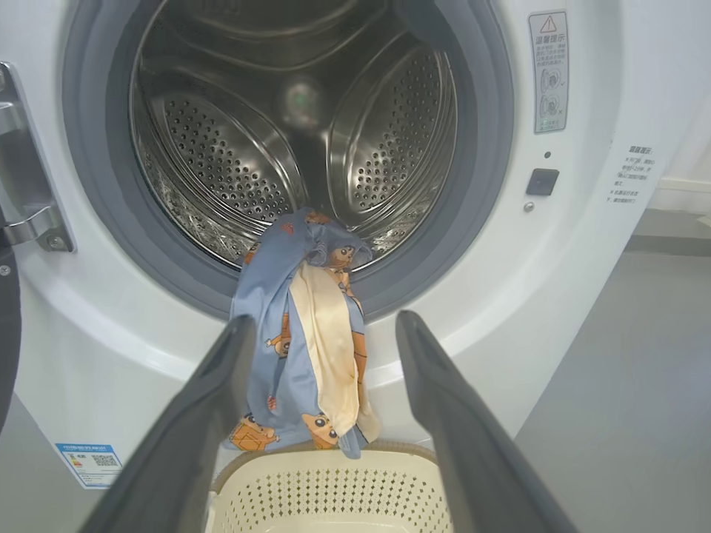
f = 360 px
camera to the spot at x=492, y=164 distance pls Estimated at 28.8 cm.
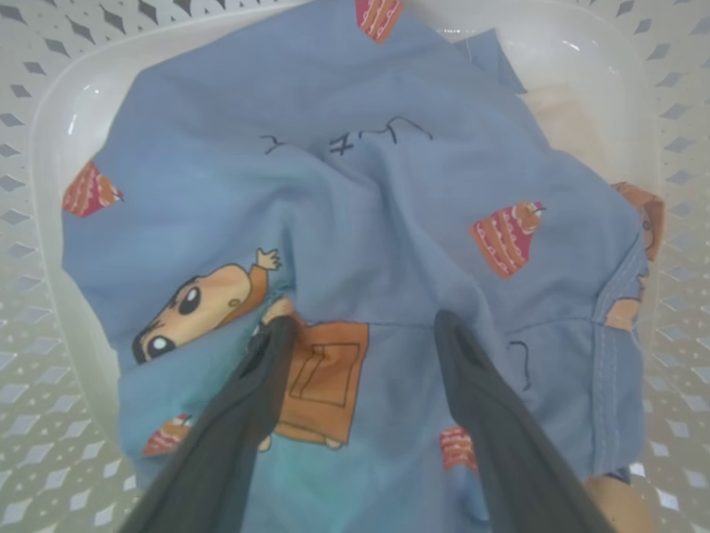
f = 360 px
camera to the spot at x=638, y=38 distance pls Estimated at 10.4 cm.
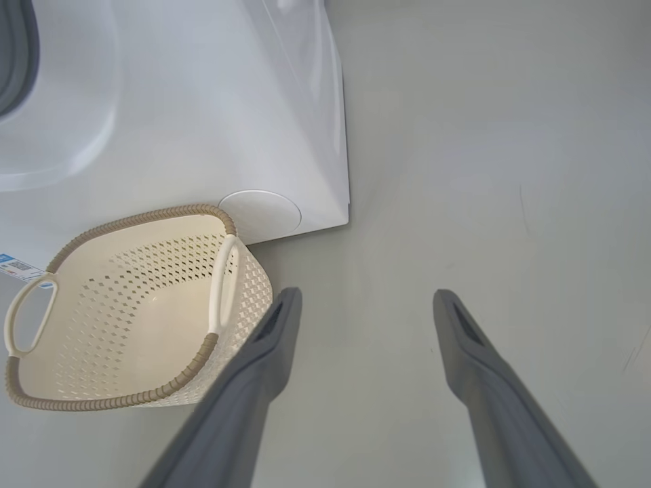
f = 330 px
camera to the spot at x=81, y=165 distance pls Estimated at 36.5 cm.
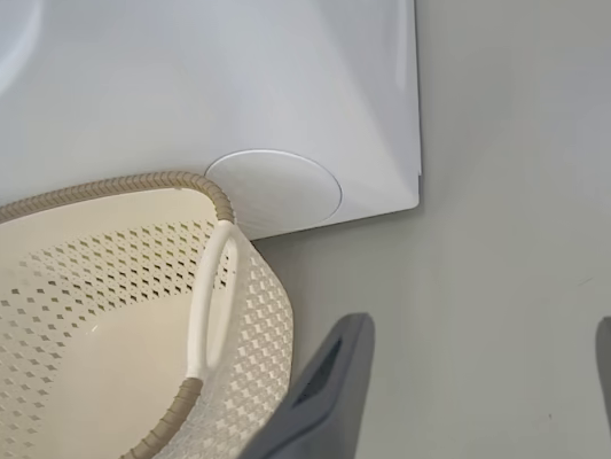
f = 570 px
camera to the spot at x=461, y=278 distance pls Estimated at 43.4 cm.
